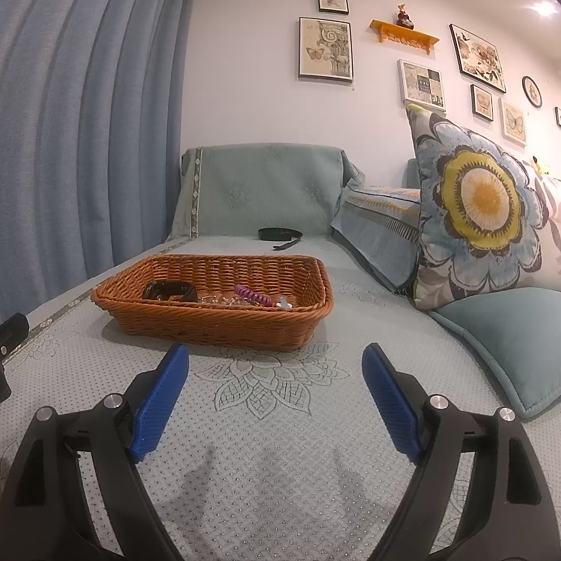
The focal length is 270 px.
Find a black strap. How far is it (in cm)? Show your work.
Location: (269, 234)
Opposite edges: (260, 239), (300, 239)
Size in pixels = 300 - 260 = 40 px
Physical size ≈ 16.8 cm
Depth = focal length * physical size / size in pixels = 270 * 16.8 / 40 = 113.4 cm
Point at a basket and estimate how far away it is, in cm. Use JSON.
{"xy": [296, 277], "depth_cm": 41.2}
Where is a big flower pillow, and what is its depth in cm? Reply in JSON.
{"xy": [497, 225], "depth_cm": 31.6}
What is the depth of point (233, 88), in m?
1.158
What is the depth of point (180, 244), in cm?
97.6
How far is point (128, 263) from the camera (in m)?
0.711
